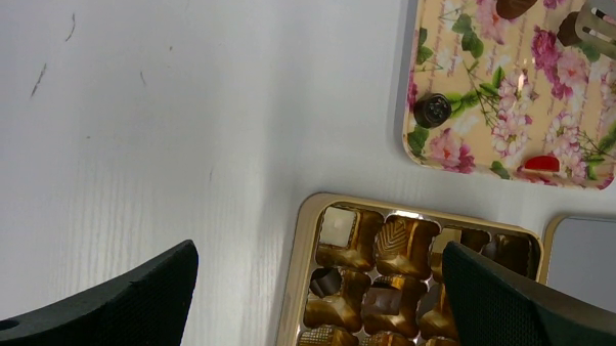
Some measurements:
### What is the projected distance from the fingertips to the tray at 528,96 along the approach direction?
Still 8.2 in.

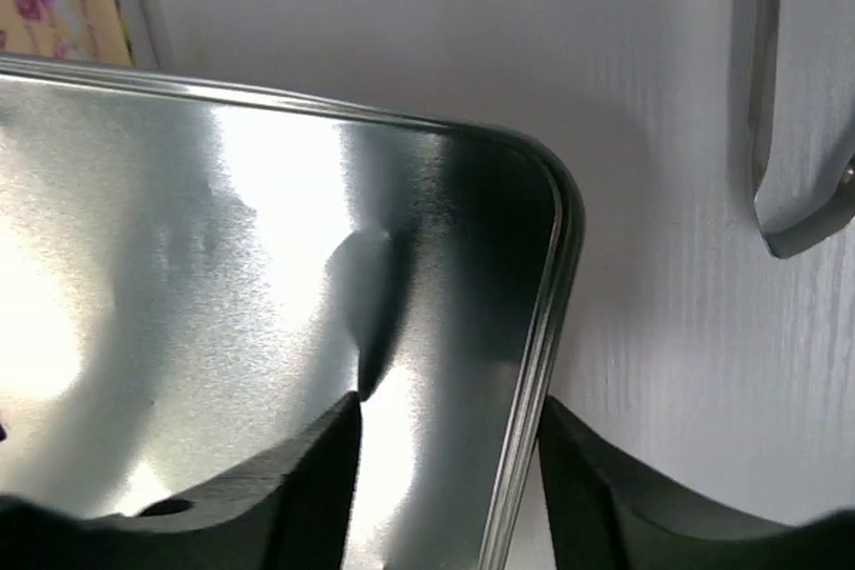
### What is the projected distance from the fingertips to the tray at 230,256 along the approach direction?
Still 0.9 in.

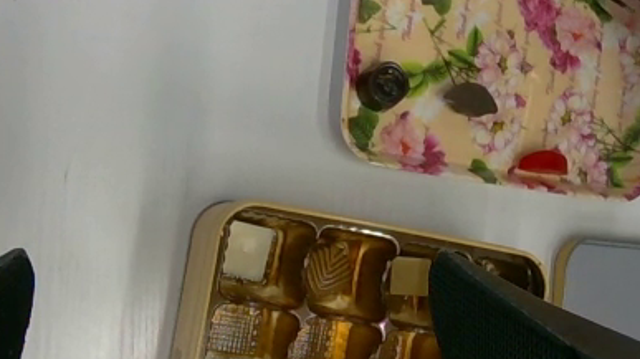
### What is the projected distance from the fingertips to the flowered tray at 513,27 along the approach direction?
Still 9.7 in.

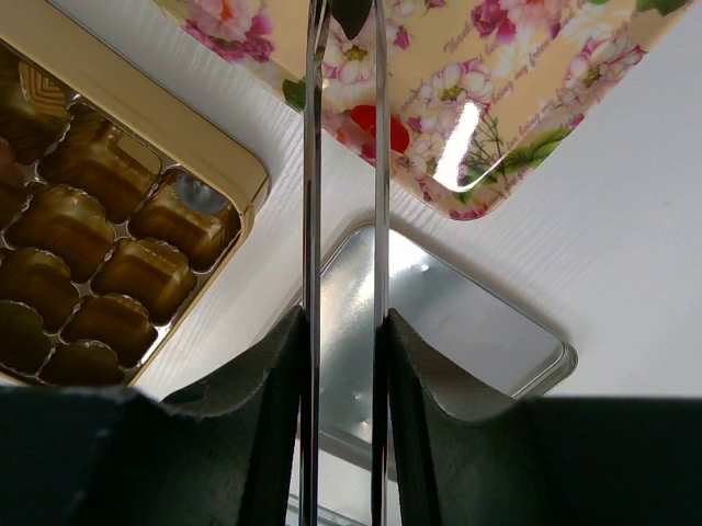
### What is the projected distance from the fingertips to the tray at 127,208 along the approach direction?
Still 2.6 in.

